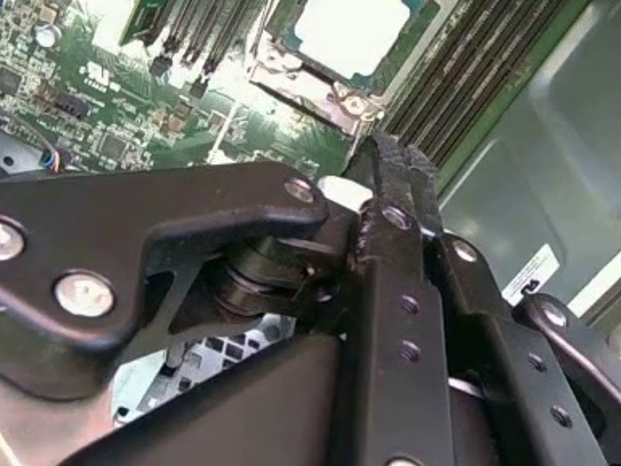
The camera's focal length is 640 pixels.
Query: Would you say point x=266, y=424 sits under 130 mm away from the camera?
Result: yep
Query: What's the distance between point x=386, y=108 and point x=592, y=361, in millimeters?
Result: 229 mm
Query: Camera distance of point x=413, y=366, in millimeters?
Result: 80 mm
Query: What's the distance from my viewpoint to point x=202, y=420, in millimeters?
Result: 68 mm
